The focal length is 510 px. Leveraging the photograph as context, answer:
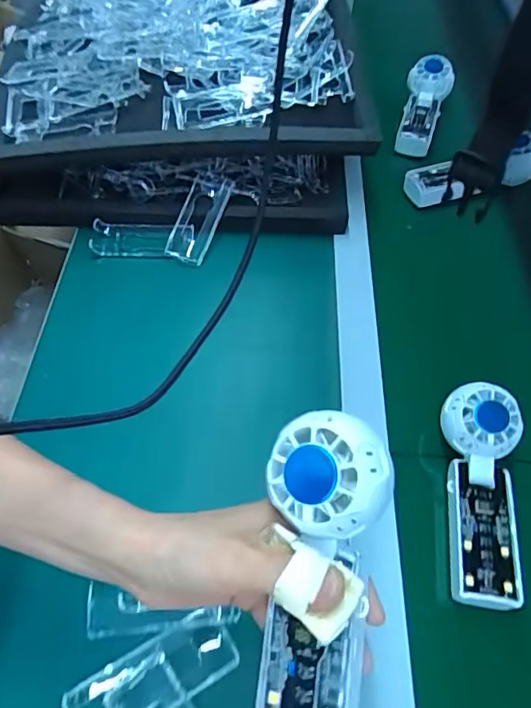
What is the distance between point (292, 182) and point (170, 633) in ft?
1.54

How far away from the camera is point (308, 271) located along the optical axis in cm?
57.4

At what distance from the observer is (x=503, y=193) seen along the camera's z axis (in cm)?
64.9

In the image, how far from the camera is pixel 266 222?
0.57 m

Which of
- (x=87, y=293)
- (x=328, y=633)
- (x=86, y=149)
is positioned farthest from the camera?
(x=87, y=293)

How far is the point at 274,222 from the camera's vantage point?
56.7cm

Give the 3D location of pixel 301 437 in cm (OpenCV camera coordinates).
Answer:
(1.8, 4.1, 25.2)

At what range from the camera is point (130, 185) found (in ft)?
1.92

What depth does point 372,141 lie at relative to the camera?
1.760ft

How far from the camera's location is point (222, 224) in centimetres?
57.5

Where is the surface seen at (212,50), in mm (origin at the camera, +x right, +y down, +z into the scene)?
(-59, -334, 559)

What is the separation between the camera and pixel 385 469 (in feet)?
0.81

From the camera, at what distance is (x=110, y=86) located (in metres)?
0.57

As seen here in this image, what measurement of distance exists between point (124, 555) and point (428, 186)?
52.8 cm

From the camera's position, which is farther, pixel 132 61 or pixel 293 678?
pixel 132 61

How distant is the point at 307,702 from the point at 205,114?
20.98 inches

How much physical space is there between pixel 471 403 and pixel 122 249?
0.40 meters

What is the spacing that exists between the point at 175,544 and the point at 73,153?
442mm

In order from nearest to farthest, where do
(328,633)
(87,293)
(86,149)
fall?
(328,633) → (86,149) → (87,293)

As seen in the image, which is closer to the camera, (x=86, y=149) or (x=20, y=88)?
(x=86, y=149)

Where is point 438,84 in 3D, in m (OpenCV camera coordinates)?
(0.236, -0.369, 0.695)

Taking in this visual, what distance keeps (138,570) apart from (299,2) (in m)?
0.63
